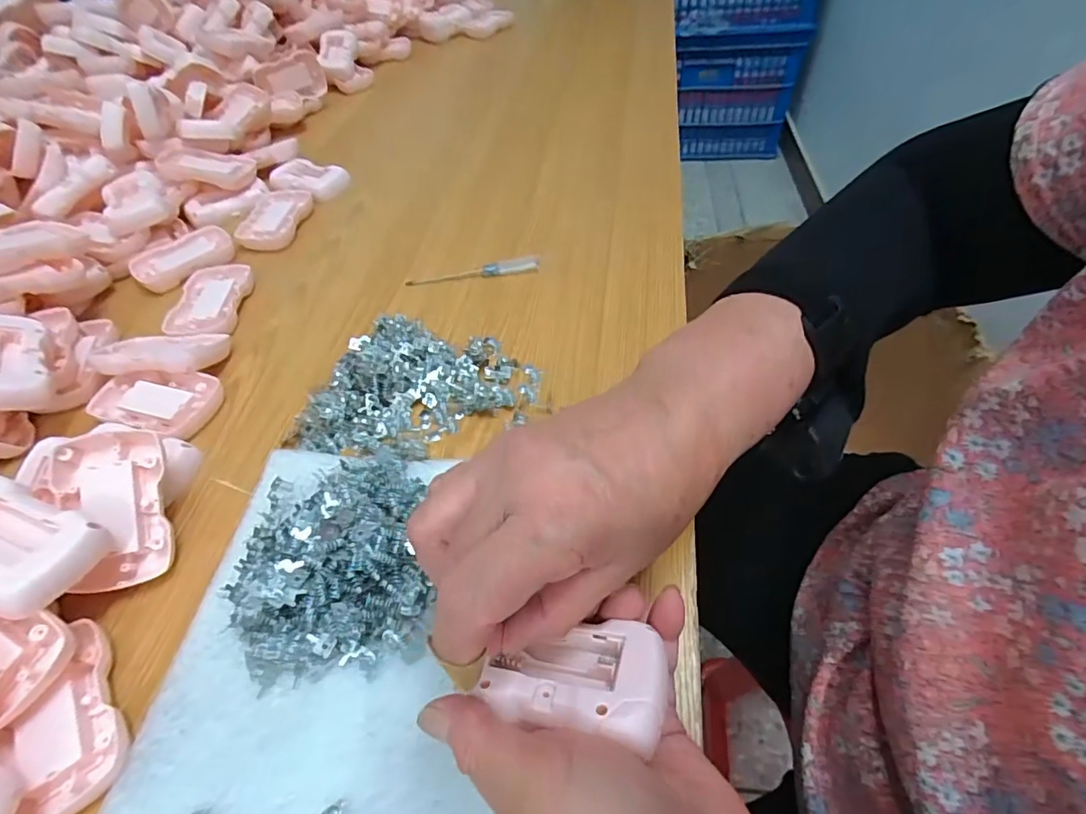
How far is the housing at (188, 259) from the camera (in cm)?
51.1
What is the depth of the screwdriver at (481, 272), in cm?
46.9
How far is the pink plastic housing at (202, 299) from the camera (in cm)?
46.3
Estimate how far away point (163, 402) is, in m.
0.383
